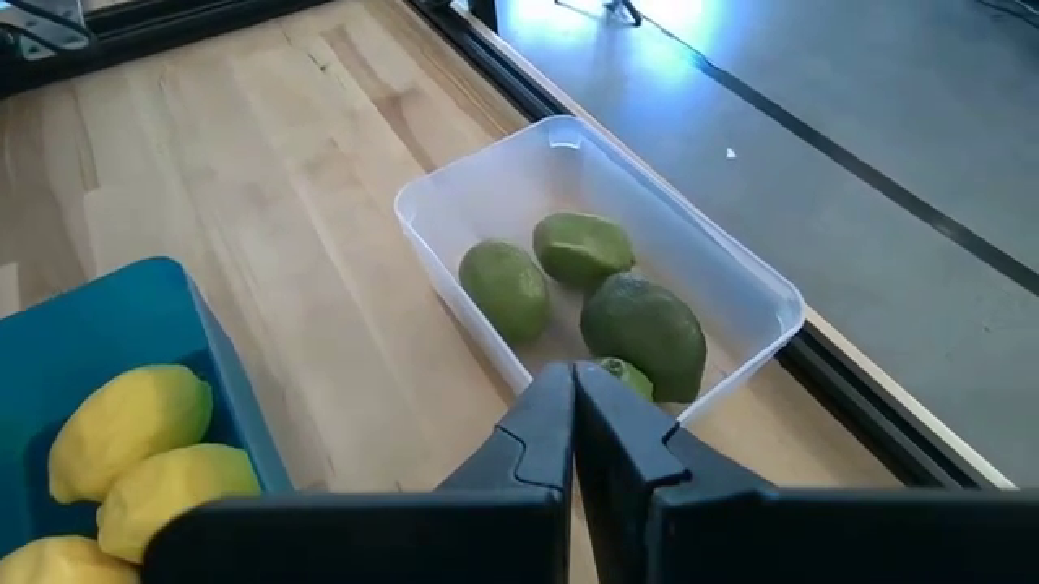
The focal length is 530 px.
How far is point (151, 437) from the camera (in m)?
0.228
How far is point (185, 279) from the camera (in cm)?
26.2
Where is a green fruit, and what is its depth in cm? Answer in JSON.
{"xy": [499, 274], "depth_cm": 27.7}
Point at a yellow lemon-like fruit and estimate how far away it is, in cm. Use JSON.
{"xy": [77, 557], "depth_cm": 20.2}
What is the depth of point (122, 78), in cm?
47.2
